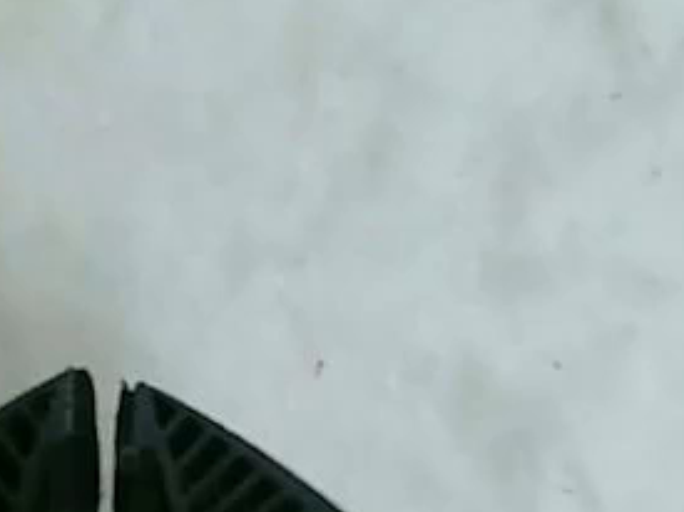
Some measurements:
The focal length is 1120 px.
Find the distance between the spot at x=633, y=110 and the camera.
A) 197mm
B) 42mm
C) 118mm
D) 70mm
A) 197mm
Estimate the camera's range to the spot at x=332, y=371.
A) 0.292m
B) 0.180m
B) 0.180m
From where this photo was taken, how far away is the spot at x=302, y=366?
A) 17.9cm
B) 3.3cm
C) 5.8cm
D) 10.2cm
A) 17.9cm
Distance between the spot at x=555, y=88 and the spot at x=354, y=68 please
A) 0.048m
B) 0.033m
B) 0.033m
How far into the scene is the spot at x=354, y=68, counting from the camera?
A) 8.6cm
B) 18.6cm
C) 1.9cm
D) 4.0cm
B) 18.6cm
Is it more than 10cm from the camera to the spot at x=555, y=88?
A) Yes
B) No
A) Yes
